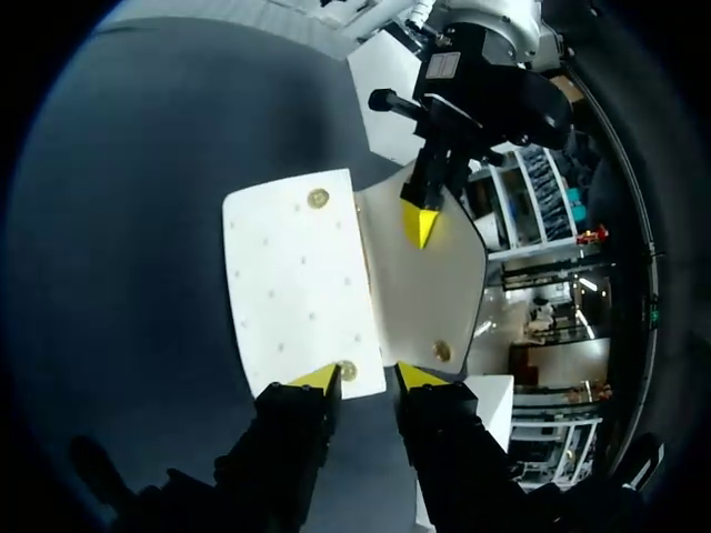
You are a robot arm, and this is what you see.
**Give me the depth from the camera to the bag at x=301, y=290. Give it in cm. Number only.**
20

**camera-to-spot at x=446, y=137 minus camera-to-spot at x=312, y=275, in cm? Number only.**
-6

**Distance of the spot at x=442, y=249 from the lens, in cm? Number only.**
18

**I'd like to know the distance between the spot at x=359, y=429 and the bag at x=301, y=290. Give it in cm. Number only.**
24

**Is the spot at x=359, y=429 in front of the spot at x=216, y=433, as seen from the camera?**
No.

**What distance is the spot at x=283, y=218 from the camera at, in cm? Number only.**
20

